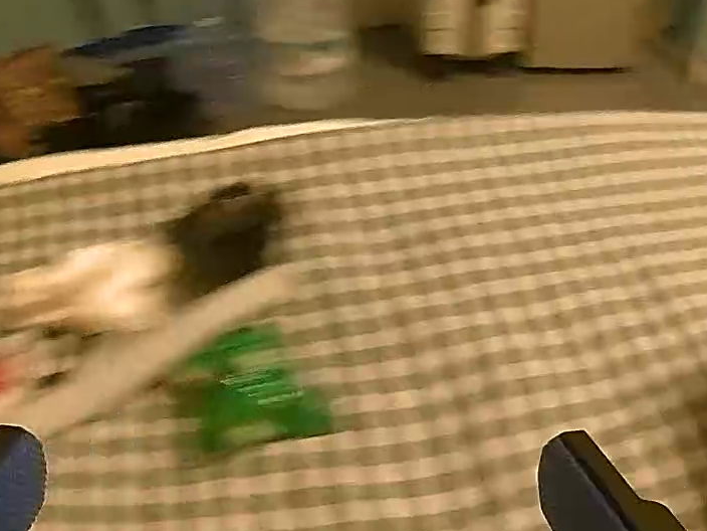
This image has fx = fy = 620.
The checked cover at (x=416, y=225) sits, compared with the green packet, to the right in the photo.
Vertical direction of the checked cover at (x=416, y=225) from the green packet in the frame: up
